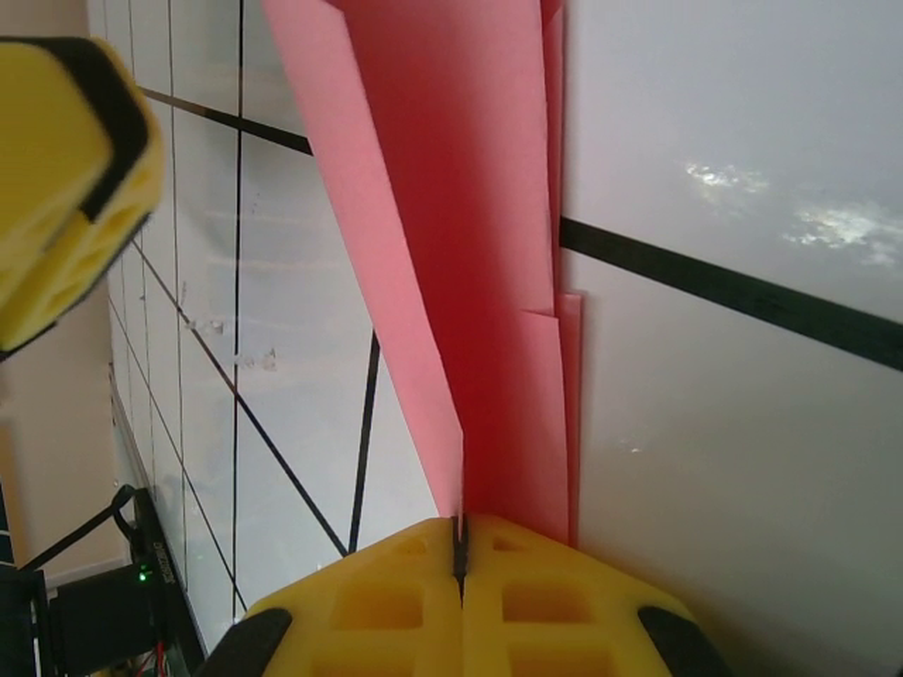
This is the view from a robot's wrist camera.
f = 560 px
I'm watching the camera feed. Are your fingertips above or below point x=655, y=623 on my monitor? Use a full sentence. In the frame, the fingertips are above point x=655, y=623.
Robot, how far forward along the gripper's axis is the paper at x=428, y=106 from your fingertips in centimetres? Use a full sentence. To be level with the paper at x=428, y=106, the gripper must still advance 2.9cm.
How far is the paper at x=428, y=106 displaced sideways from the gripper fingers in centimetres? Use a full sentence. The TCP must translate sideways to align with the paper at x=428, y=106, by 0.6cm left.
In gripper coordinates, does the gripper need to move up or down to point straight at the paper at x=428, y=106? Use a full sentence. To aim directly at the paper at x=428, y=106, the end effector must shift, in its own frame, up.
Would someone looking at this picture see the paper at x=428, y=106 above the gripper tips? Yes.
